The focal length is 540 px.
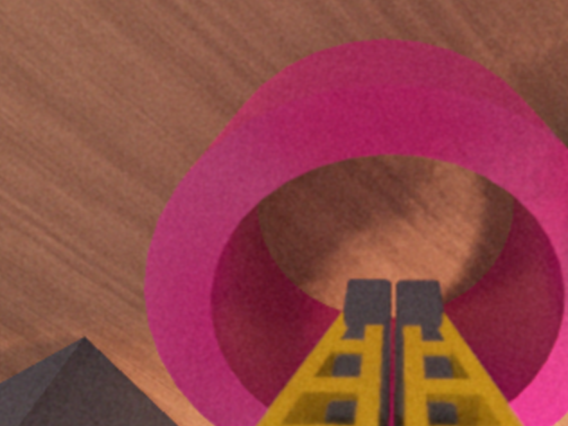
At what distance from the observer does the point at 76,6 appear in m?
0.145

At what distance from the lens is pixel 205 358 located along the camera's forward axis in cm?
12.8

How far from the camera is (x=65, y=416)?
0.579 feet

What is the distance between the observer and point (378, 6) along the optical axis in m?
0.131

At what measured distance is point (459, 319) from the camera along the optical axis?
0.521 ft

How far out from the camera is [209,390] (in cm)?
13.3

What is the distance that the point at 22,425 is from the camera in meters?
0.165

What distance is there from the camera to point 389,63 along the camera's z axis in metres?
0.107
